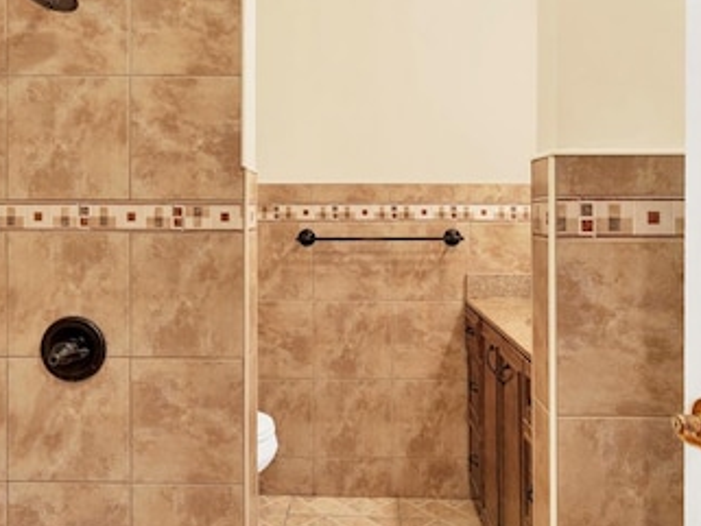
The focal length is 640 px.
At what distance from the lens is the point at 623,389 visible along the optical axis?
140cm

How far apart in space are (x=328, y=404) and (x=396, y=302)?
0.57 meters

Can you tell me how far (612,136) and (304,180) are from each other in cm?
182

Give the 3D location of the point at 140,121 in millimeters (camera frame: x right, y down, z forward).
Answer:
(-562, -383, 1713)

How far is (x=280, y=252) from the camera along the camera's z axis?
2.98 metres

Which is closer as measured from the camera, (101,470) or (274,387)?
(101,470)

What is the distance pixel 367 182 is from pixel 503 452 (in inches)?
54.8

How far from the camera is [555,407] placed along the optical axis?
1413 mm

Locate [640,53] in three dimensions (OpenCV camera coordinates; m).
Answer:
(0.63, -0.45, 1.36)

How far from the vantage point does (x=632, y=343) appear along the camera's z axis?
140 cm

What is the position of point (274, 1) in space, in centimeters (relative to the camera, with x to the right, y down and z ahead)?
(-36, -124, 297)

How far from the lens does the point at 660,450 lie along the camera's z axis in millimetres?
1406

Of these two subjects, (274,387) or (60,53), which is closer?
(60,53)

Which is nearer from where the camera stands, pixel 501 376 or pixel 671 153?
pixel 671 153

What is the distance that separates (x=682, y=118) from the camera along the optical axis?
1.37 m

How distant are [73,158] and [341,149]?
1.49m

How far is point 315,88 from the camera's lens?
118 inches

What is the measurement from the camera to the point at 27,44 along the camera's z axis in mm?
1708

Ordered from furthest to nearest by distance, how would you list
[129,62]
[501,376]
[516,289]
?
[516,289]
[501,376]
[129,62]

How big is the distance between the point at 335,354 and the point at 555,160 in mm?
1798

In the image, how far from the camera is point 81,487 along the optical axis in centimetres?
178

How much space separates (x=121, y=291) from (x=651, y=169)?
1.35m

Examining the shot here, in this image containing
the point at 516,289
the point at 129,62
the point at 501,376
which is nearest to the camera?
the point at 129,62
